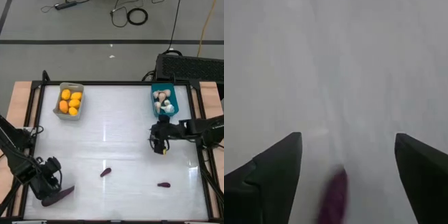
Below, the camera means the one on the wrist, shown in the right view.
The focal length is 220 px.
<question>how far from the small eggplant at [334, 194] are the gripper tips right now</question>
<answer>2.2 in.</answer>
